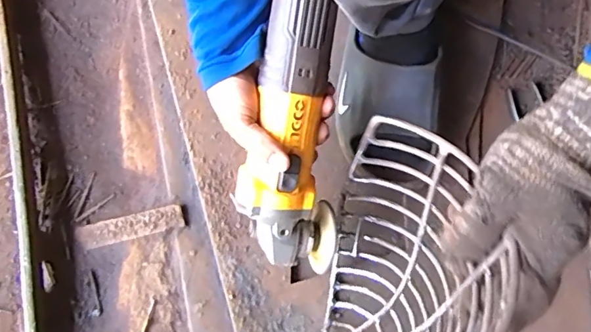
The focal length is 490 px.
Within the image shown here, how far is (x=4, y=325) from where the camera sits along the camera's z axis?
54.6 centimetres

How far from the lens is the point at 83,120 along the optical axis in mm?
595

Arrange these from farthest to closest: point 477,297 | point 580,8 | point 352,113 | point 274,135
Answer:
point 580,8 → point 352,113 → point 274,135 → point 477,297

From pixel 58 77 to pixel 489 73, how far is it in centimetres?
52.8

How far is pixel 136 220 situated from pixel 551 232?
412mm

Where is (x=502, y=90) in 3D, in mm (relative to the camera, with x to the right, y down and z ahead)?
(254, -93, 604)

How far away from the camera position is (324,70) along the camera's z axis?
1.390ft

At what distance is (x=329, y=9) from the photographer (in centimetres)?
40.6

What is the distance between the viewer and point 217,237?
1.716 ft

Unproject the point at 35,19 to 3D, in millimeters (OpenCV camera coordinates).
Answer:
(-329, -186, 622)

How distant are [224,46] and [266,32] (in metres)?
0.039

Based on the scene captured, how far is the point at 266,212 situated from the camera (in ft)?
1.423

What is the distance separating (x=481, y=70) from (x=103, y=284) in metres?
0.504

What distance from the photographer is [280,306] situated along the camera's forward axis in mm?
513

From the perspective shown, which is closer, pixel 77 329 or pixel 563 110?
pixel 563 110

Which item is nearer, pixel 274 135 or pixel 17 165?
pixel 274 135

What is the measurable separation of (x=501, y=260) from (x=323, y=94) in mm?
197

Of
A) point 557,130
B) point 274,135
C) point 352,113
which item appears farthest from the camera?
point 352,113

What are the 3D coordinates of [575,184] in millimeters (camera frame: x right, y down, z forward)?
(177, 11, 311)

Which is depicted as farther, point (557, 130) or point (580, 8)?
point (580, 8)

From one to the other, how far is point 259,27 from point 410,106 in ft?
0.591

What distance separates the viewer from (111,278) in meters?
0.549

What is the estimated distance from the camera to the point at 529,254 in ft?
1.063
